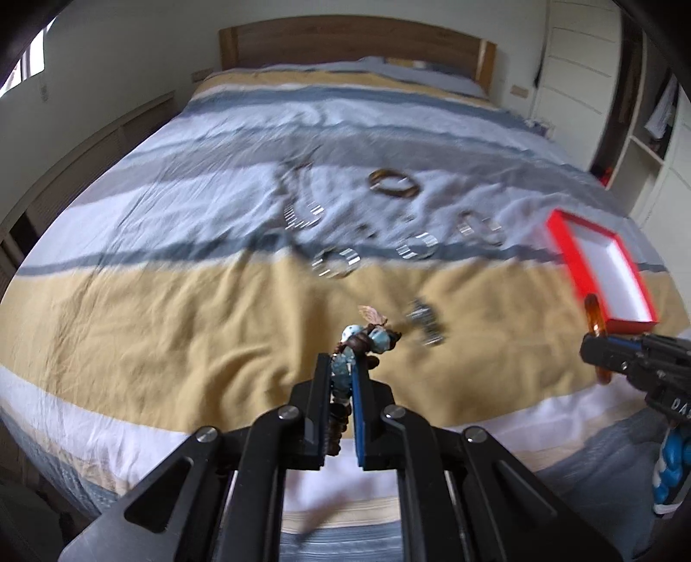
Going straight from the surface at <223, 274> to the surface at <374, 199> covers 21.0 cm.
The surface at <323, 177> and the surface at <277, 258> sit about 17.7 cm from each other.
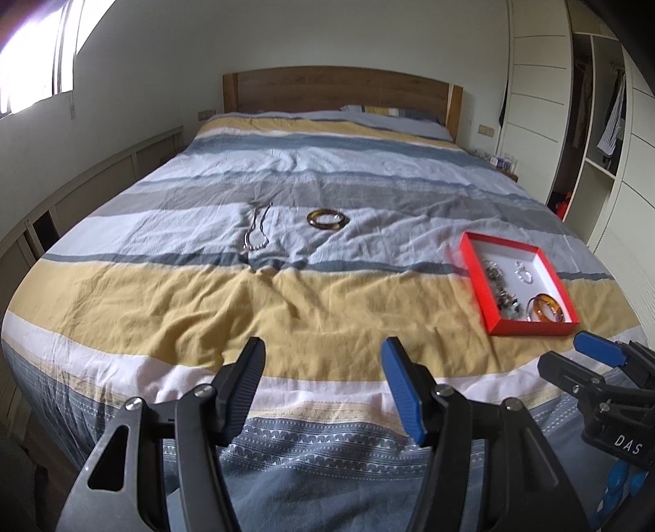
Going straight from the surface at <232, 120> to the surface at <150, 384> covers 159.2 cm.
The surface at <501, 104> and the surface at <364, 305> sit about 241.5 cm from each other.
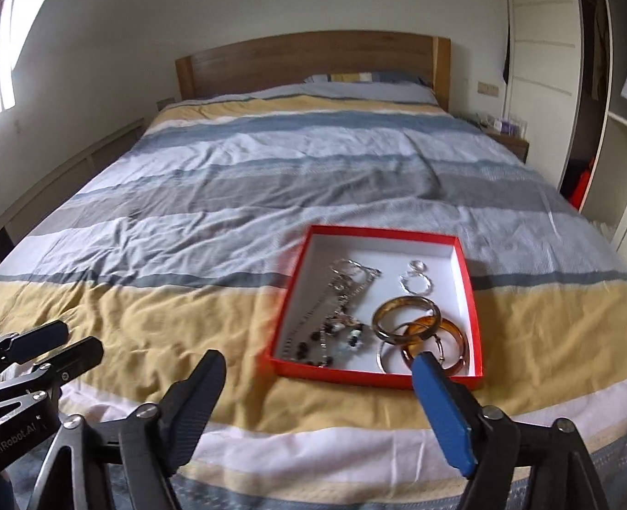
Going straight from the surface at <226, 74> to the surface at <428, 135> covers 149.9 cm.
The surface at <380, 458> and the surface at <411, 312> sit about 17.4 cm from each other.
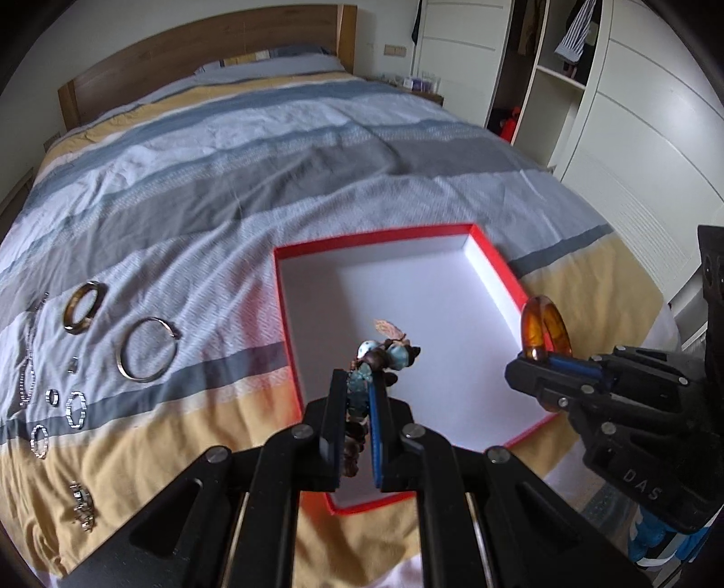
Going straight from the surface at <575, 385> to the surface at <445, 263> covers 20.4 cm.
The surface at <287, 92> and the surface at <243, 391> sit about 103.2 cm from each other.
